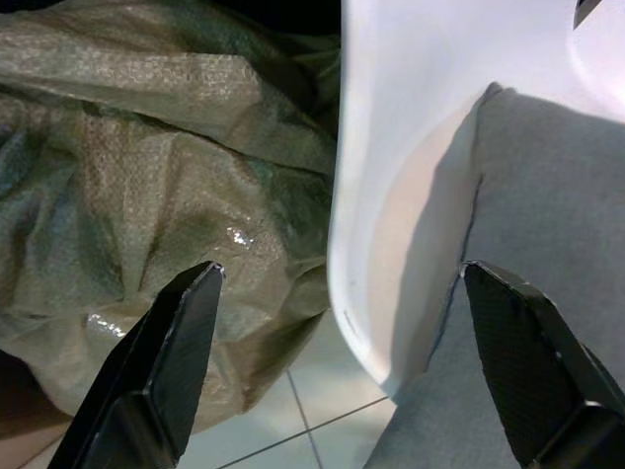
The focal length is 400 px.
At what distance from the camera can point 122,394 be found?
0.067 metres

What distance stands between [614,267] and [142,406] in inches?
12.36

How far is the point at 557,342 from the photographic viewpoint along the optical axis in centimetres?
7.6

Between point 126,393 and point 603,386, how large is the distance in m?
0.082

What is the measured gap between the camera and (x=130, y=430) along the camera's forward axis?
0.230 ft

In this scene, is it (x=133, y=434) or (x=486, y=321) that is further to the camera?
(x=486, y=321)

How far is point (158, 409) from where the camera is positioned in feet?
0.237

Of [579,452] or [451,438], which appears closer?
[579,452]

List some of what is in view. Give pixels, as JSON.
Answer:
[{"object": "crumpled olive woven bag", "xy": [133, 186]}, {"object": "pillow", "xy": [549, 195]}]

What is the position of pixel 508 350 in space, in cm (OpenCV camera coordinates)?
(4.4, 2.6, 8.9)

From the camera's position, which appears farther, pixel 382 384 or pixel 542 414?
pixel 382 384

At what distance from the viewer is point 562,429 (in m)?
0.071

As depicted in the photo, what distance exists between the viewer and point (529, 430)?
80 mm

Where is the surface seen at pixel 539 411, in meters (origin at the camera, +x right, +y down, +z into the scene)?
(0.044, 0.034, 0.077)

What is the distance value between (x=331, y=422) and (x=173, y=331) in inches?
28.72

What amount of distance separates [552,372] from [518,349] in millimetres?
11

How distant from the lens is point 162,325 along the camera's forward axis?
3.16 inches

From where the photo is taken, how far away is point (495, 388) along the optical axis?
0.096 m
